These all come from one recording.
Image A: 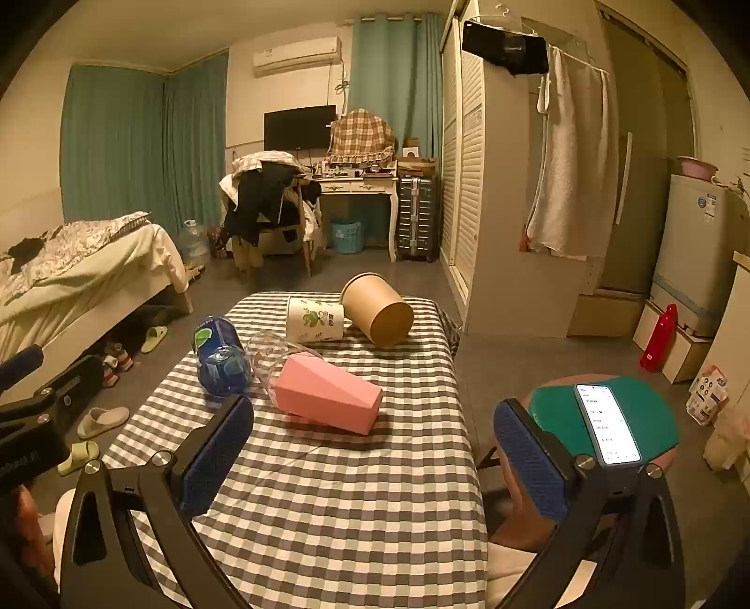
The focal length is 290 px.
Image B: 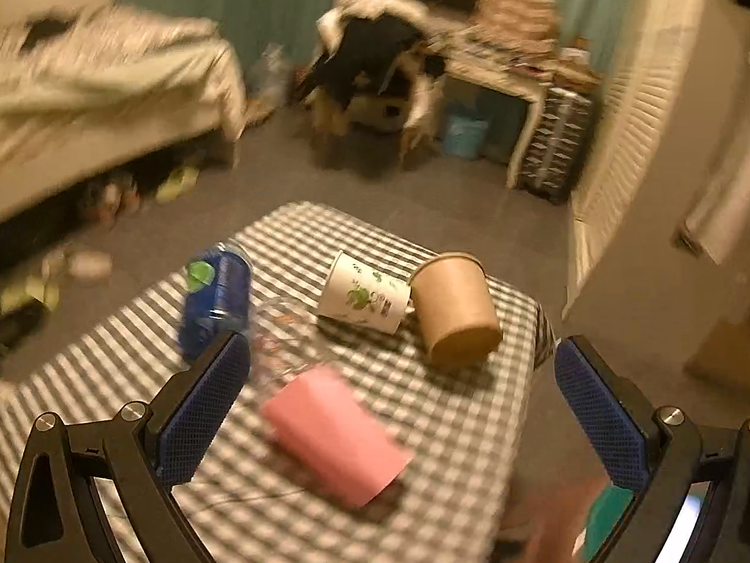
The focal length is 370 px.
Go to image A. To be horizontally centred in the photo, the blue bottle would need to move right.
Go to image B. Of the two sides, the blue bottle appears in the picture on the left.
